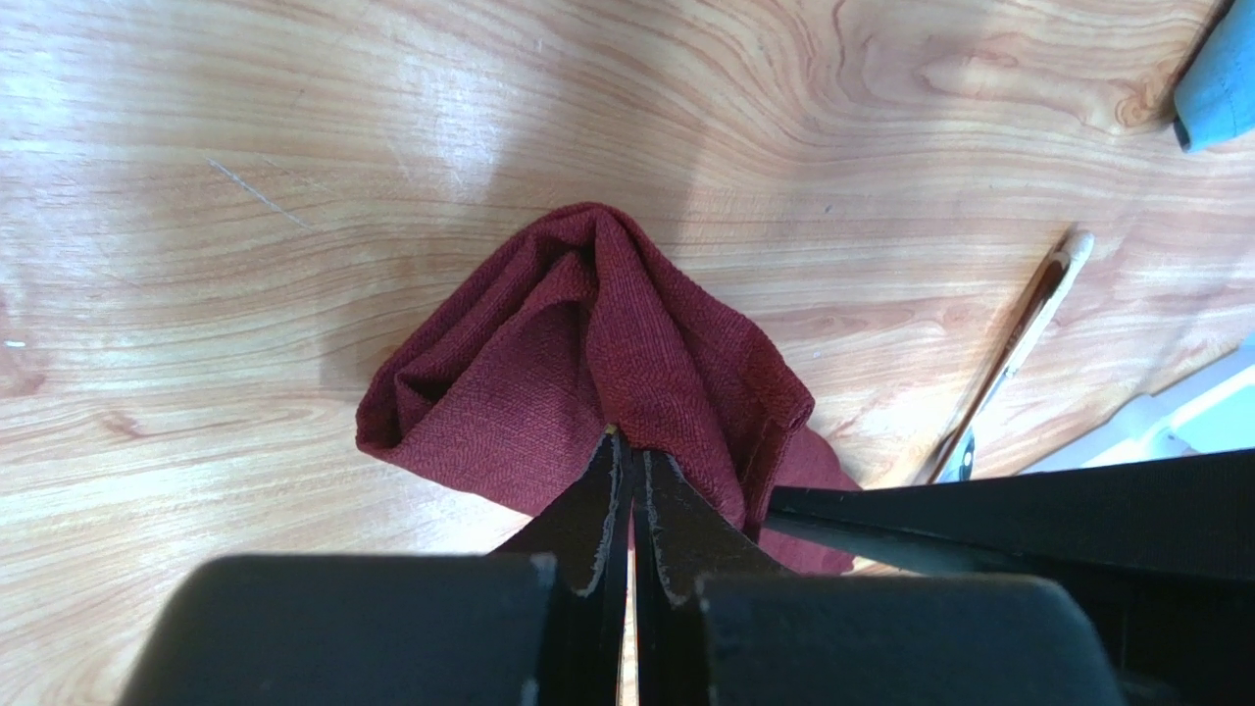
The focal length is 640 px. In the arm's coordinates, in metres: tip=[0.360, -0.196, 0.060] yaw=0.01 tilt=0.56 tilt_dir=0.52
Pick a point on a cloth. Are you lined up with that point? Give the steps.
Cloth: at (494, 380)
Spot straight below the gripper: (587, 382)
Gap right in the picture ≈ -0.024 m
Gap up in the picture ≈ 0.009 m
Picture right, in the arm's axes = (cos(yaw), sin(yaw)) = (cos(0.01), sin(0.01)) = (1.000, 0.010)
Picture up, in the arm's axes = (-sin(yaw), cos(yaw)) = (-0.010, 1.000)
Move = gap right · picture right + gap up · picture up = -0.024 · (1.000, 0.010) + 0.009 · (-0.010, 1.000) = (-0.024, 0.009) m
New position = tip + move = (0.360, -0.196) + (-0.024, 0.009) = (0.336, -0.187) m
Distance to move = √((-0.024)² + 0.009²) = 0.026 m
Lined up (within 0.02 m)? 0.026 ≥ 0.02, so no
